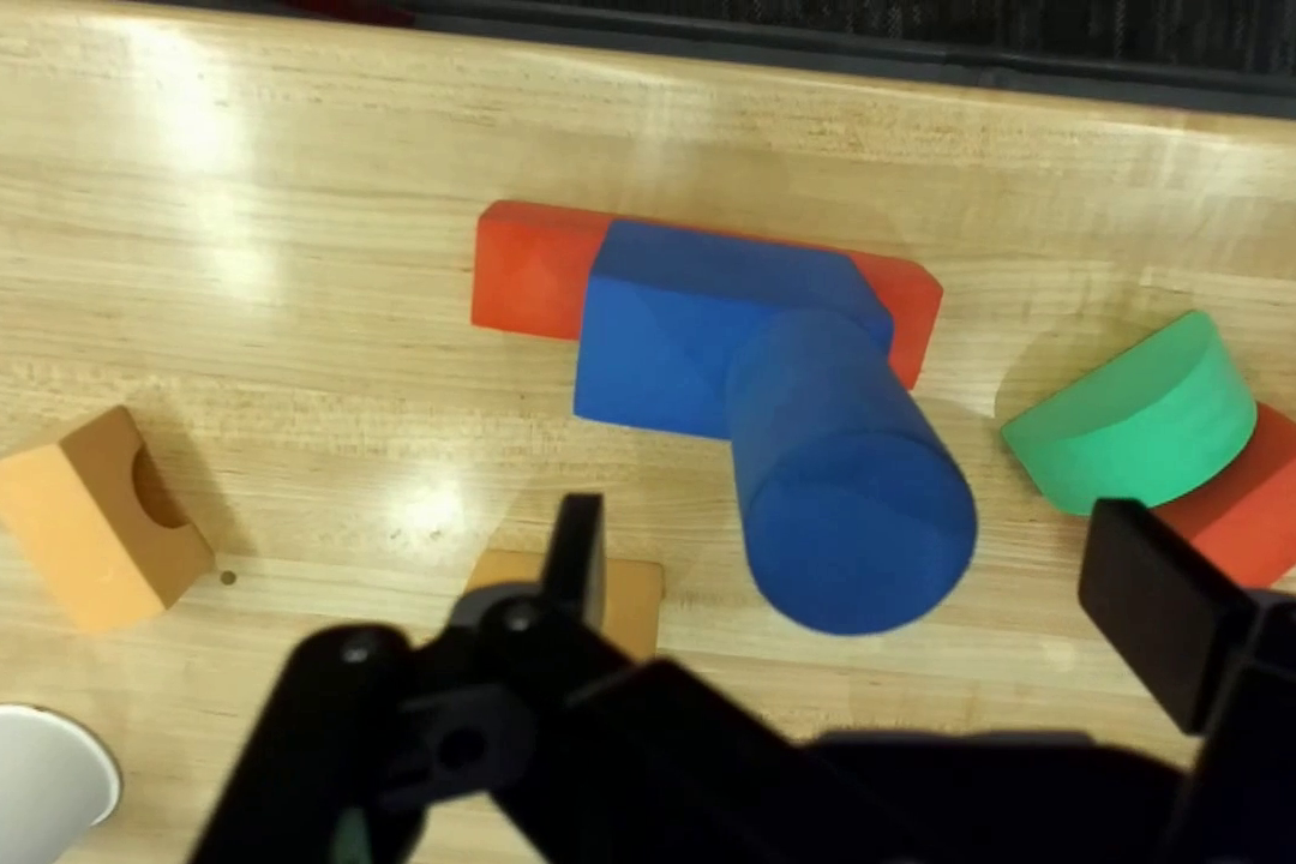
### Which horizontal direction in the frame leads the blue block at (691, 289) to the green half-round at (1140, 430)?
right

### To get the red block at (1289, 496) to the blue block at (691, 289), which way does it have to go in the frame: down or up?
up

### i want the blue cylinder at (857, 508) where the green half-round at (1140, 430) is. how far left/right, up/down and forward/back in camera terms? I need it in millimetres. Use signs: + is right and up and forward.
[124, 13, 153]

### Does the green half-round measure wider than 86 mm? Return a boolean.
false

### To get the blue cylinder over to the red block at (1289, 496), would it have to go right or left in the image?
right

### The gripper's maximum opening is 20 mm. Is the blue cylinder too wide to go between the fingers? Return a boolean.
true

